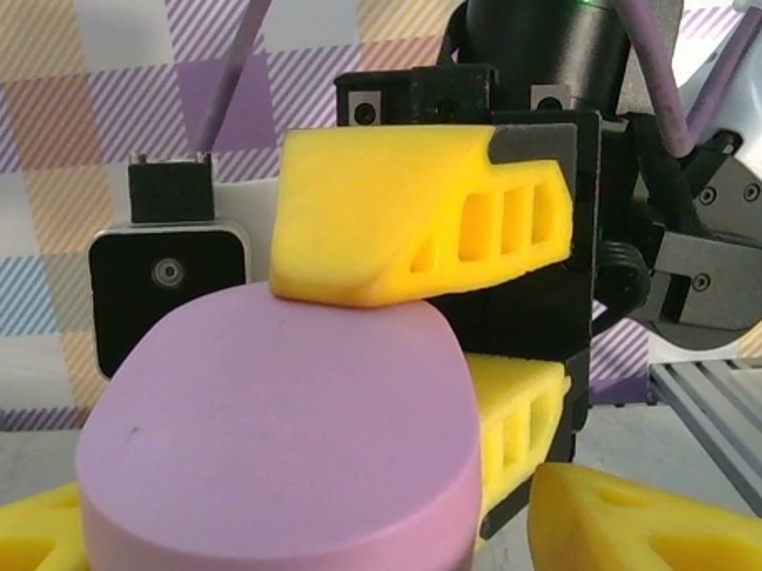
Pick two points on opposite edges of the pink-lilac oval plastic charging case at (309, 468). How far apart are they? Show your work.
Real span ≈ 3.6 cm
Edges: (77, 468), (479, 468)
Apparent span = 479 - 77 = 402 px
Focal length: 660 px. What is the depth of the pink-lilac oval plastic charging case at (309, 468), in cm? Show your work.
Distance from the camera = focal length × real span / apparent span = 660 × 3.6 / 402 = 5.9 cm
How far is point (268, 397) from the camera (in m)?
0.066
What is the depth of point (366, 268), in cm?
8.4
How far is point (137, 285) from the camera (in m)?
0.168
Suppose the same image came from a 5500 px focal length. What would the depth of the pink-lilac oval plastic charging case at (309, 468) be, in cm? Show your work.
Distance from the camera = focal length × real span / apparent span = 5500 × 3.6 / 402 = 49.3 cm
